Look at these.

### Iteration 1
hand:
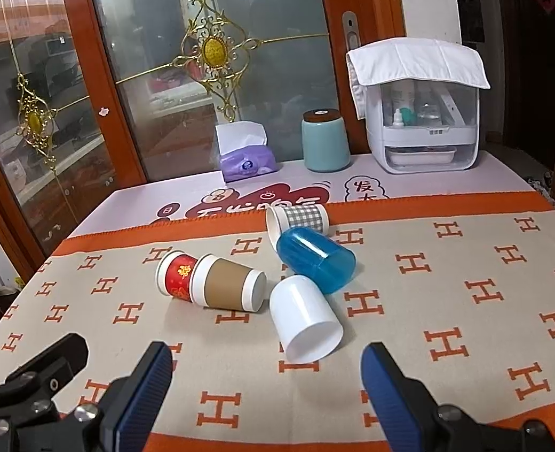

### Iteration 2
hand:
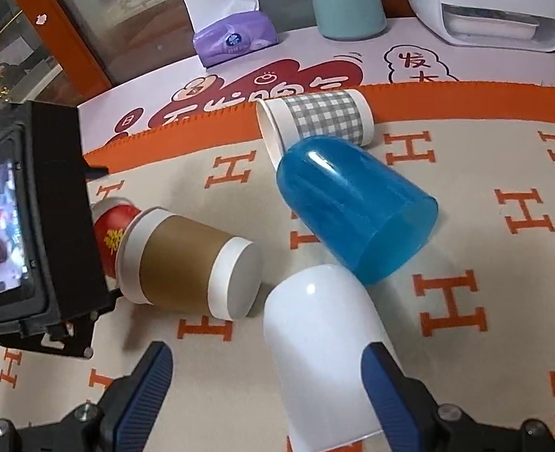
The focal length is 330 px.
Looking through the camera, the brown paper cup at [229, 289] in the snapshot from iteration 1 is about 39.7 cm away.
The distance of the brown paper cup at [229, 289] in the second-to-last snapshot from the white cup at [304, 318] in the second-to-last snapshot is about 11.7 cm.
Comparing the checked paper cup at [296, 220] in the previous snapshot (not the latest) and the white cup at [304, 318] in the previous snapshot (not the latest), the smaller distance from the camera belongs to the white cup.
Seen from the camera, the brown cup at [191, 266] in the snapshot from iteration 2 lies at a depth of 19.0 cm.
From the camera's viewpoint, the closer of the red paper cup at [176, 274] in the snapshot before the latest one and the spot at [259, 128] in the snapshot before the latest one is the red paper cup at [176, 274] in the snapshot before the latest one.
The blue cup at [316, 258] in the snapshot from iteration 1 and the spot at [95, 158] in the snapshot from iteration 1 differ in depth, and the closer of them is the blue cup at [316, 258] in the snapshot from iteration 1.
